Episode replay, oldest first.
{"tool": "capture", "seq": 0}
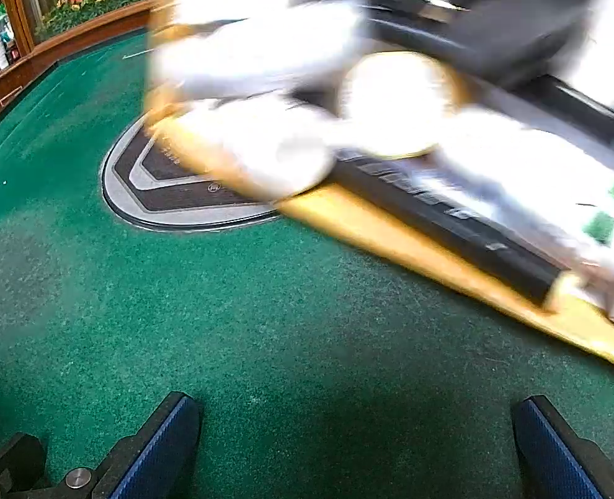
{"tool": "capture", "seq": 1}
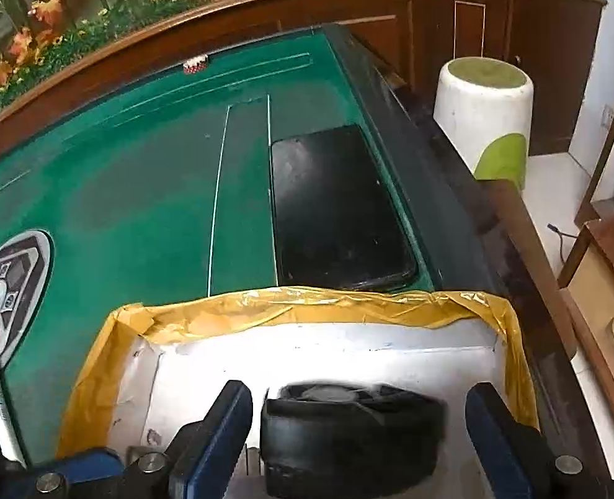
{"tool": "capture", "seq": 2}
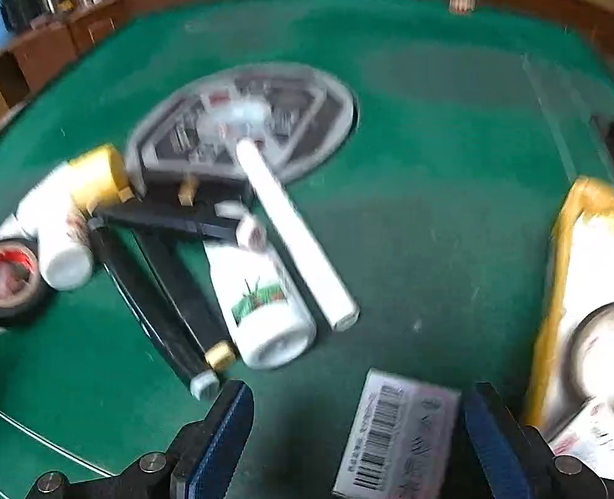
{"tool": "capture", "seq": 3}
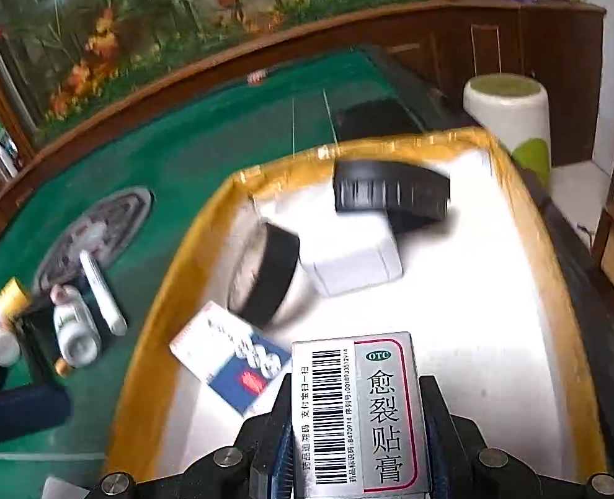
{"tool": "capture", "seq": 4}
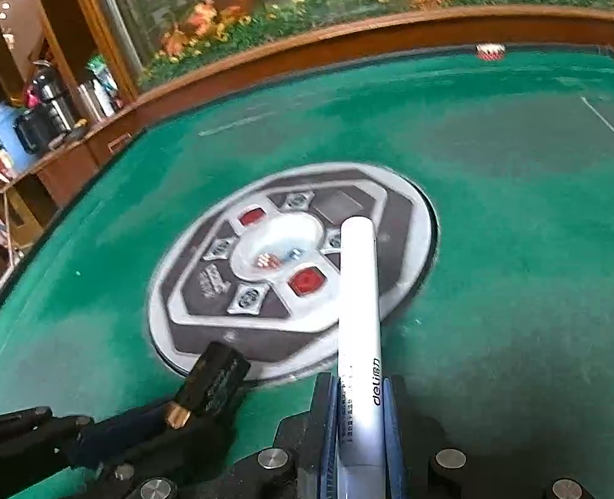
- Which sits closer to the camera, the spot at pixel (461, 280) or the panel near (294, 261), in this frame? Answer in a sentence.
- The spot at pixel (461, 280) is closer to the camera.
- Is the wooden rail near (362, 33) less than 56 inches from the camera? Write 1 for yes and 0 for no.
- 1
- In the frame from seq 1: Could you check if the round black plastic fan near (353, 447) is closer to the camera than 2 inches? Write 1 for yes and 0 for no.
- 0
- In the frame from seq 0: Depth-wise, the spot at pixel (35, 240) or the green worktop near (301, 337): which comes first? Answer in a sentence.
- The green worktop near (301, 337) is the nearer one.
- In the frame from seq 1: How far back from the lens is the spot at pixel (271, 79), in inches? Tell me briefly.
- Close to 17 inches.
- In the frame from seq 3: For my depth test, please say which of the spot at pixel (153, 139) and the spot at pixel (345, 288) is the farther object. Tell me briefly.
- Probably the spot at pixel (153, 139).
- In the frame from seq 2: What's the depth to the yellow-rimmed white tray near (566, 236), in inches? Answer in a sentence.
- That's 5 inches.
